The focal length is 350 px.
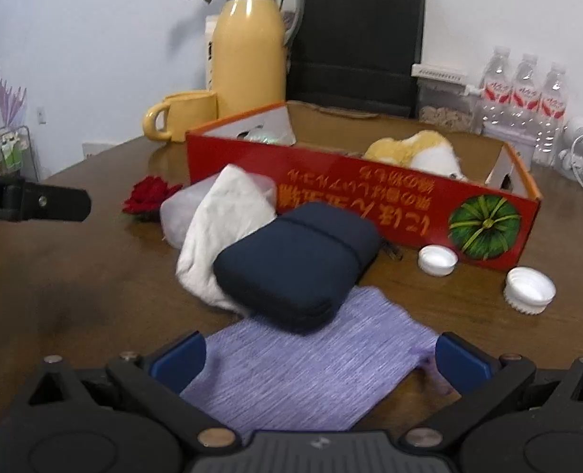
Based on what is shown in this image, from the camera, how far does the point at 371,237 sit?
251 mm

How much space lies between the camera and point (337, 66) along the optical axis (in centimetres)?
62.9

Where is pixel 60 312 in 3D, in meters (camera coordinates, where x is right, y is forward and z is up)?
(-0.168, 0.210, -0.052)

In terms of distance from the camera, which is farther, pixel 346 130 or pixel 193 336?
pixel 346 130

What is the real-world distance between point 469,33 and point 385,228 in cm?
57.6

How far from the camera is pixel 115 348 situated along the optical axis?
18.8cm

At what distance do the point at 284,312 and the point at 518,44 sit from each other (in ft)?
2.39

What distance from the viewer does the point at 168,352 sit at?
10.4 centimetres

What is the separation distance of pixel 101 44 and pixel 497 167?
1260mm

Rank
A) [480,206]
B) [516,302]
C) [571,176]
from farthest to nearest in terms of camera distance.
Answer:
[571,176], [480,206], [516,302]

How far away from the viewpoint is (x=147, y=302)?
22.5cm

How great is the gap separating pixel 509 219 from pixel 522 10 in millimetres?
597

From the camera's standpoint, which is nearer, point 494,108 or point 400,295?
point 400,295

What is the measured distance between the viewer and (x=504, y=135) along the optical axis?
1.727 feet

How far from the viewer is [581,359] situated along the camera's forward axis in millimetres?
69

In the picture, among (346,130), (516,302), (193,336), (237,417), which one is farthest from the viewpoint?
(346,130)

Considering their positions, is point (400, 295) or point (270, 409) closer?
point (270, 409)

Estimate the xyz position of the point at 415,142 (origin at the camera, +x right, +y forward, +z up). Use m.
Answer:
(0.132, 0.356, 0.103)

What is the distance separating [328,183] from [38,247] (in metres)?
0.29

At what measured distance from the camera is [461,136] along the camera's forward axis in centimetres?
42.0

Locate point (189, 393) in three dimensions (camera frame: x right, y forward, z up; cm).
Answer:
(-5.2, 15.7, -7.6)

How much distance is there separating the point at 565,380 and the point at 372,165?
22.3cm

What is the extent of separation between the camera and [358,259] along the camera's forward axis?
22.2cm
